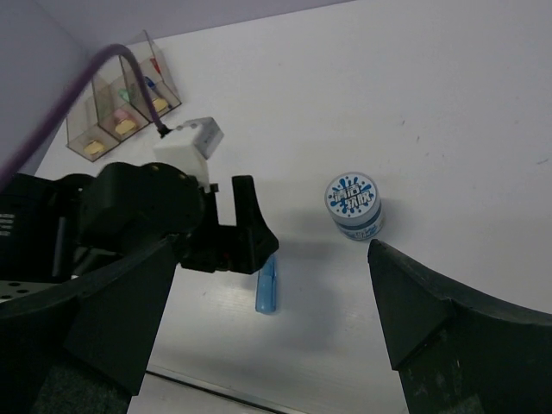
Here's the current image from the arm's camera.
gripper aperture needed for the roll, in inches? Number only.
2.4
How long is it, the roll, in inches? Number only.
3.5
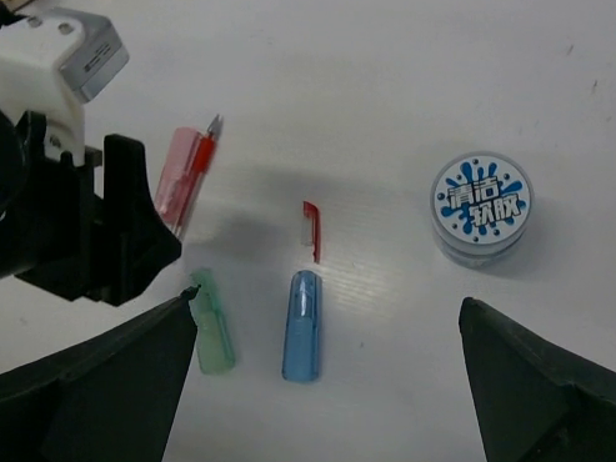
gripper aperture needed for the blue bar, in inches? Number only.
1.0
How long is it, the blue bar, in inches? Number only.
3.3
